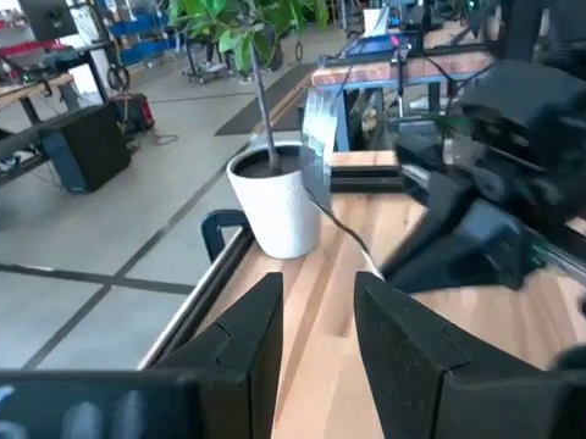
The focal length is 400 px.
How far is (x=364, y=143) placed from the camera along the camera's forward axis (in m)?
2.50

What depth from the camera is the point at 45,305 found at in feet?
6.87

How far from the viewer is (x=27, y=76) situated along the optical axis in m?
3.33

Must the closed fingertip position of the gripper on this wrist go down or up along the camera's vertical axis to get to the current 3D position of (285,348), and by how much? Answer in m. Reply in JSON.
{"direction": "down", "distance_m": 0.125}

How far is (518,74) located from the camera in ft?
0.68

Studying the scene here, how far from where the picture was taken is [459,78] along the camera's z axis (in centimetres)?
151.8

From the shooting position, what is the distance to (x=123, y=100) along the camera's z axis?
13.888 ft

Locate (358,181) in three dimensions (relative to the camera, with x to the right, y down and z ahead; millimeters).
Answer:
(120, -71, 729)

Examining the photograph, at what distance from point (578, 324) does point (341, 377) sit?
0.25m

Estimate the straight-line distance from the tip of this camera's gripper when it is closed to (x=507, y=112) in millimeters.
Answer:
156

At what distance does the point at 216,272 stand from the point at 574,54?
46.4 centimetres

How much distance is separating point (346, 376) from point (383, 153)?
0.54 m

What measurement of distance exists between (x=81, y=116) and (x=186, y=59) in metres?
3.56

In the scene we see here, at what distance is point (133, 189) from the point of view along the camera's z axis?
3257mm

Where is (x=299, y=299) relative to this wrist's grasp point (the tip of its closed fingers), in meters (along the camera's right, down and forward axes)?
(0.000, 0.083, 0.401)

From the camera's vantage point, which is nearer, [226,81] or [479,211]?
[479,211]

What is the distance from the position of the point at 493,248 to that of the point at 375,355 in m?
0.17

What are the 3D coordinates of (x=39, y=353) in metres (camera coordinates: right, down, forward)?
(-1.168, 0.616, 1.784)

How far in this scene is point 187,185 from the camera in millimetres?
3164

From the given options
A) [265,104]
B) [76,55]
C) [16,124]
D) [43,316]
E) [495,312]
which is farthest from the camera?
[76,55]

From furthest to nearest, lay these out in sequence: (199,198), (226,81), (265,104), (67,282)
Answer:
1. (226,81)
2. (199,198)
3. (67,282)
4. (265,104)

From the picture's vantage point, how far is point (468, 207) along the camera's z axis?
0.803 feet

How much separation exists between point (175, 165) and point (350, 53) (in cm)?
217.6

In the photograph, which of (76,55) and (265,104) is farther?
(76,55)

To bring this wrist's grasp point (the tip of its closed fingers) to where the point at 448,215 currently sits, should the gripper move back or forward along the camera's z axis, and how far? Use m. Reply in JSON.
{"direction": "forward", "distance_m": 0.132}

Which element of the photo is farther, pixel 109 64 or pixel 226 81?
pixel 226 81

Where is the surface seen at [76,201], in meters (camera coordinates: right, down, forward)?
(-1.787, -0.147, 3.221)
